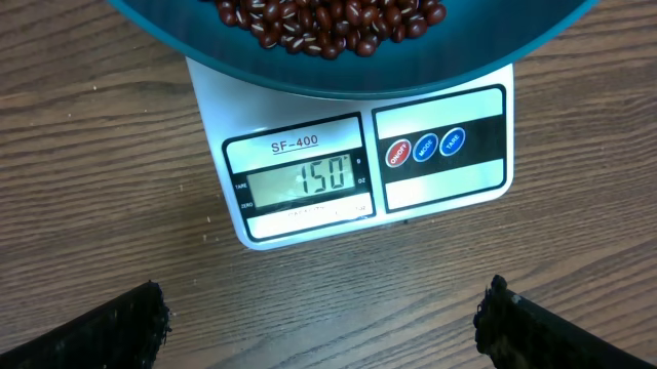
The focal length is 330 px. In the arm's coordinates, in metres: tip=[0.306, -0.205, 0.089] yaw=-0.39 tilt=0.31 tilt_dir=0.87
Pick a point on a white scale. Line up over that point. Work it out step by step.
White scale: at (336, 167)
Going straight down, the gripper lands at: (313, 222)
Error right in the picture ≈ 0.012 m
Error up in the picture ≈ 0.030 m
Picture right, in the arm's axes = (cos(yaw), sin(yaw)) = (cos(-0.39), sin(-0.39)) = (0.925, -0.380)
Picture up, in the arm's axes = (-sin(yaw), cos(yaw)) = (0.380, 0.925)
Move = error right * picture right + error up * picture up = 0.012 * (0.925, -0.380) + 0.030 * (0.380, 0.925) = (0.022, 0.023) m
Target = tip + move = (0.306, -0.205) + (0.022, 0.023) = (0.328, -0.182) m
Length of the move = sqrt(0.022^2 + 0.023^2) = 0.032 m
Lined up already (within 0.02 m)? 0.032 >= 0.02, so no
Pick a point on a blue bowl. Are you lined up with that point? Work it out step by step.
Blue bowl: at (491, 31)
Going straight down, the gripper lands at: (313, 222)
Error right in the picture ≈ 0.053 m
Error up in the picture ≈ 0.080 m
Picture right, in the arm's axes = (cos(yaw), sin(yaw)) = (cos(-0.39), sin(-0.39)) = (0.925, -0.380)
Picture up, in the arm's axes = (-sin(yaw), cos(yaw)) = (0.380, 0.925)
Move = error right * picture right + error up * picture up = 0.053 * (0.925, -0.380) + 0.080 * (0.380, 0.925) = (0.079, 0.054) m
Target = tip + move = (0.306, -0.205) + (0.079, 0.054) = (0.385, -0.151) m
Length of the move = sqrt(0.079^2 + 0.054^2) = 0.096 m
Lined up (within 0.02 m)? 0.096 >= 0.02, so no
